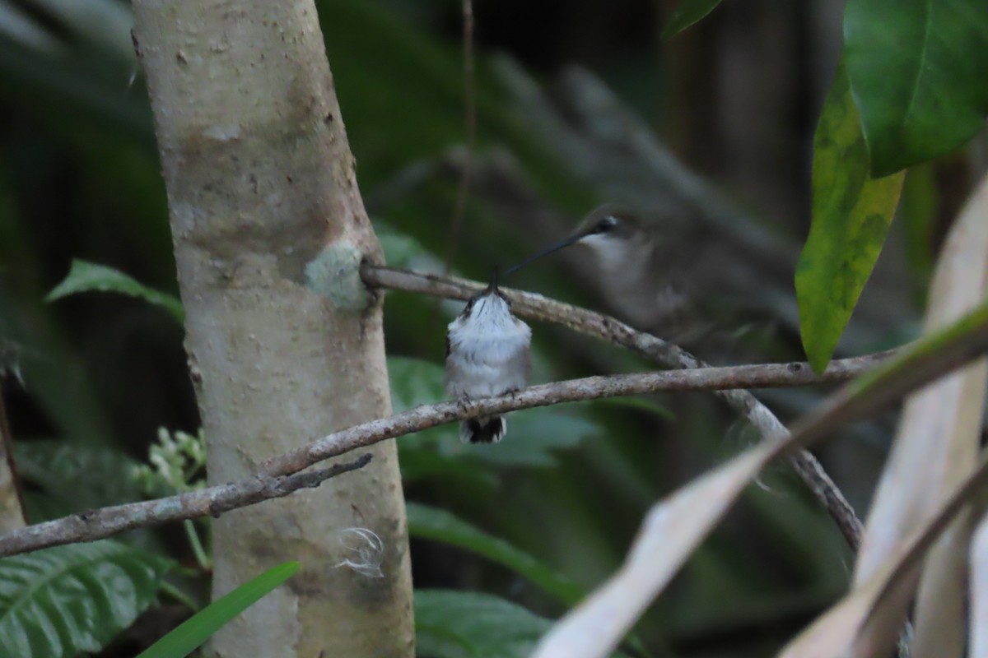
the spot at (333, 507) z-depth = 0.609 metres
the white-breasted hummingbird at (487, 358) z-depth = 0.764 metres
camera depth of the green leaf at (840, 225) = 0.589 metres
